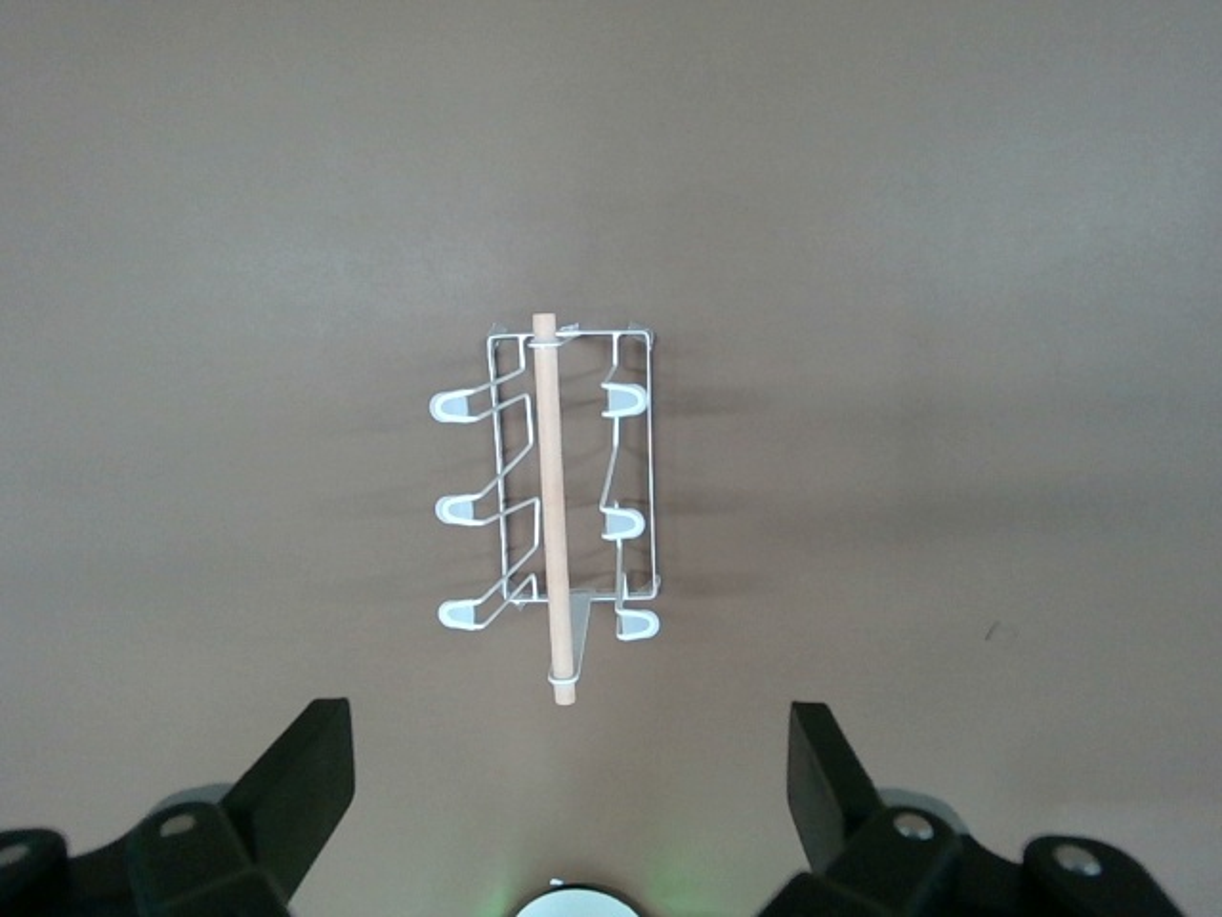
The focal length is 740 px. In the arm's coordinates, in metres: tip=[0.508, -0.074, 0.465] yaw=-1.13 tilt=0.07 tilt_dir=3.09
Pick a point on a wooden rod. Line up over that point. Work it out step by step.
Wooden rod: pixel (545, 323)
Where the gripper would land: (623, 457)
Gap right in the image ≈ -0.040 m
Gap up in the image ≈ 0.104 m
Image right, in the arm's axes = (cos(yaw), sin(yaw)) = (cos(-1.13), sin(-1.13)) = (0.427, -0.904)
Image up, in the arm's axes = (-sin(yaw), cos(yaw)) = (0.904, 0.427)
Move = gap right × image right + gap up × image up = -0.040 × (0.427, -0.904) + 0.104 × (0.904, 0.427) = (0.077, 0.081) m
Target = tip + move = (0.508, -0.074) + (0.077, 0.081) = (0.585, 0.007) m
Length of the move = √(0.077² + 0.081²) = 0.112 m
Lined up already (within 0.02 m)? 0.112 ≥ 0.02, so no
